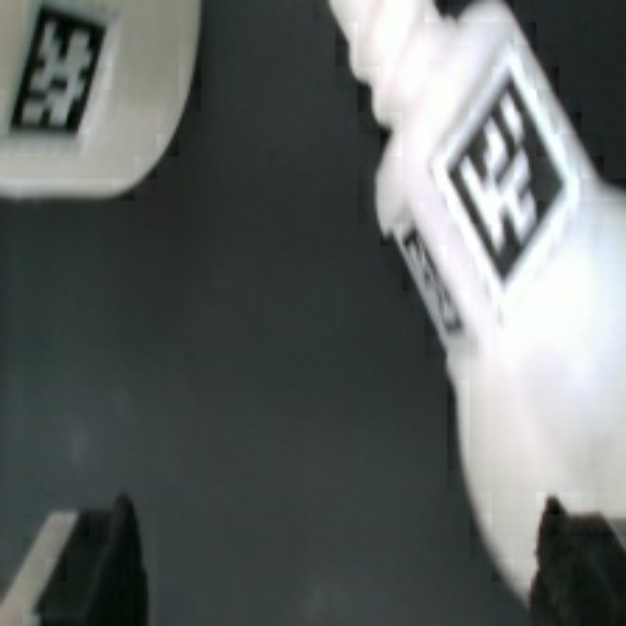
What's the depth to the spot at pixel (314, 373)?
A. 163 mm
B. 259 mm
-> A. 163 mm
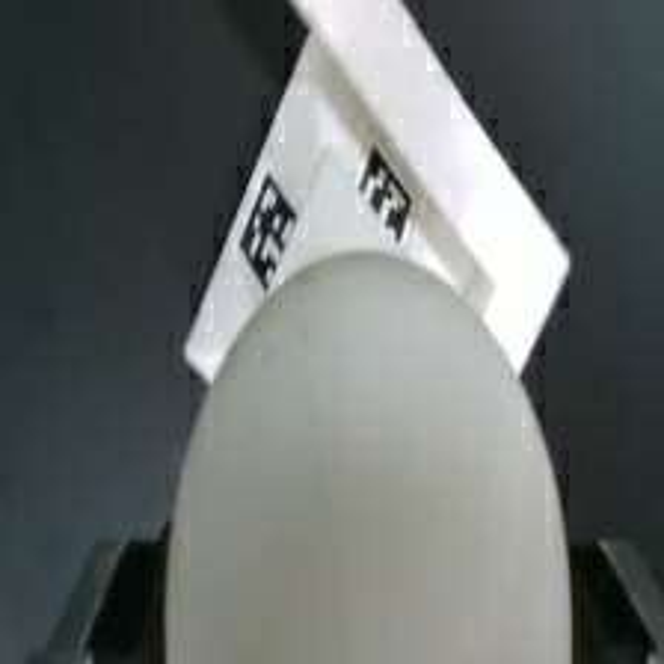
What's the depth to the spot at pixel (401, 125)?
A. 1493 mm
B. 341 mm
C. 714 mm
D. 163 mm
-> D. 163 mm
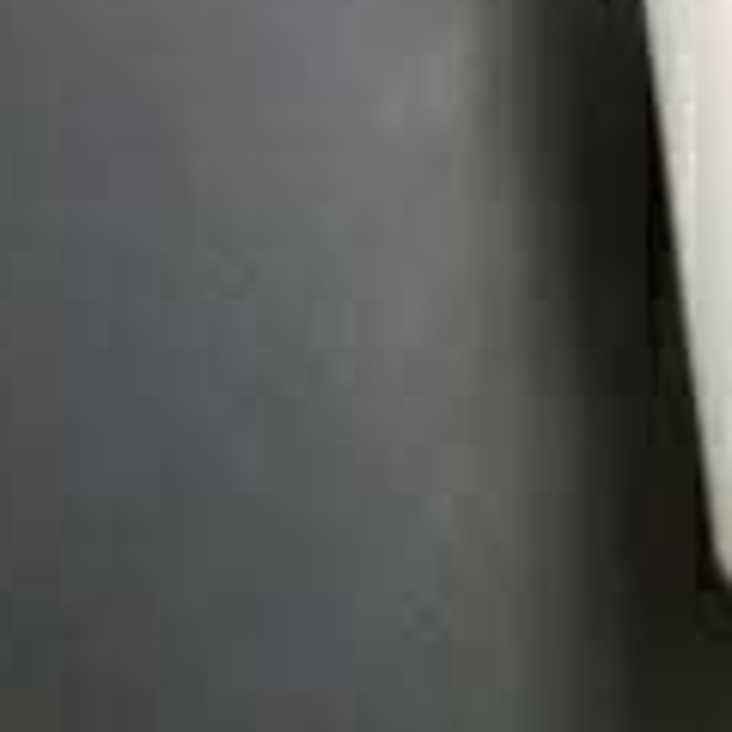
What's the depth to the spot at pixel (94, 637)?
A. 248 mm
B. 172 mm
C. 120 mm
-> C. 120 mm
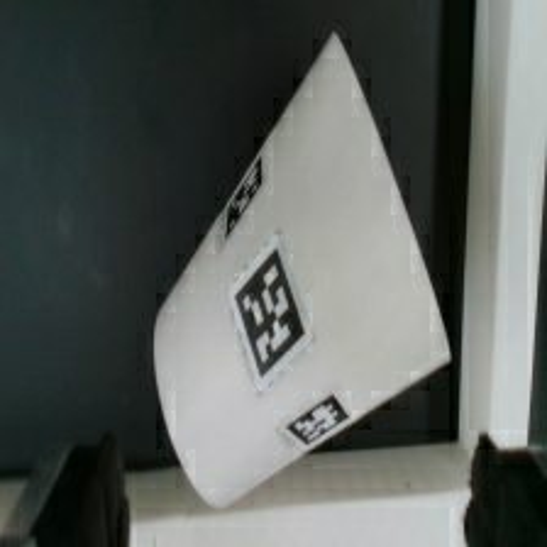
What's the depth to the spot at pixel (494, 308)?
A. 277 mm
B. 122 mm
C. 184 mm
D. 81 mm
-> C. 184 mm
